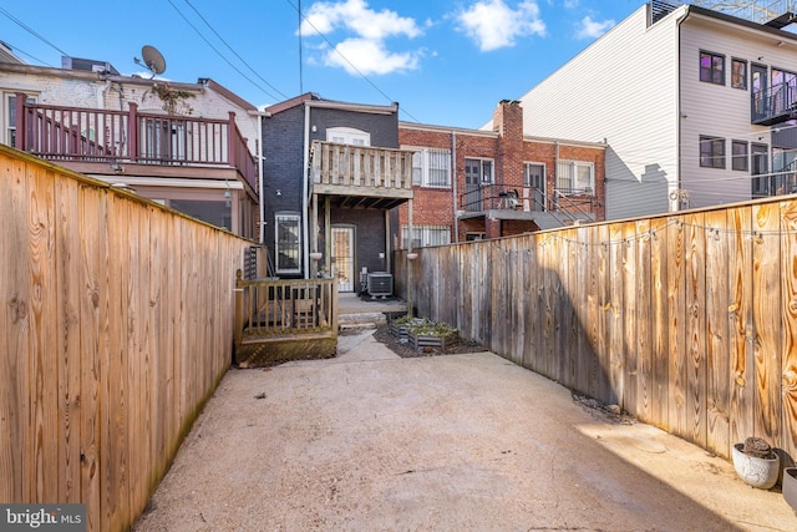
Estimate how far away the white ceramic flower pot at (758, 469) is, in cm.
232.2
